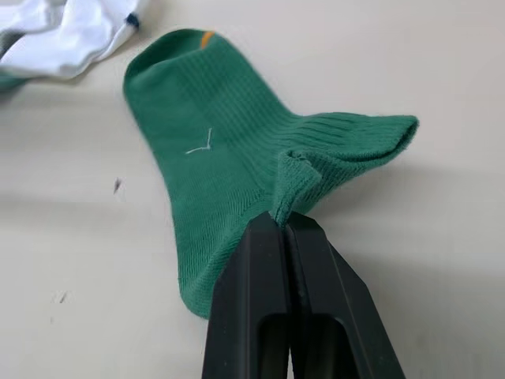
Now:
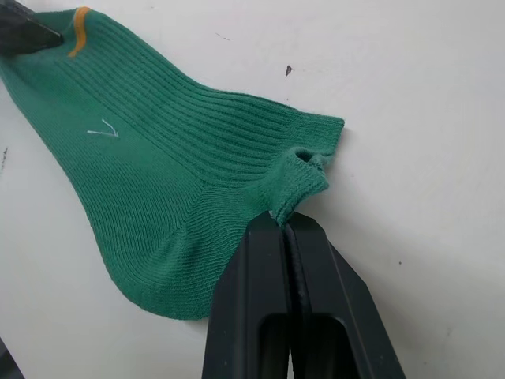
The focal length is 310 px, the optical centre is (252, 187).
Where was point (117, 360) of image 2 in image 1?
out of view
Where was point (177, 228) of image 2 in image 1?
moved
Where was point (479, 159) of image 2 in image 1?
hidden
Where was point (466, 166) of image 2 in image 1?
hidden
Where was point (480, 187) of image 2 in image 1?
hidden
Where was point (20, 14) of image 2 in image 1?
out of view
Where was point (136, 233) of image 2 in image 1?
moved
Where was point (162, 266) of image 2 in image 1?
moved
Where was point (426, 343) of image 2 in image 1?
out of view
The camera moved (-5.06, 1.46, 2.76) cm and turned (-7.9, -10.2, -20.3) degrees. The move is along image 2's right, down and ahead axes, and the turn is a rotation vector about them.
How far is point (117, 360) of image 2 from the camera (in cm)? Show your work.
Same point in image 1: out of view, so can't triangulate
Estimated depth ~ 10.2 cm
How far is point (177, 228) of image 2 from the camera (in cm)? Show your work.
Same point in image 1: it moved, so can't triangulate
Estimated depth ~ 11.1 cm
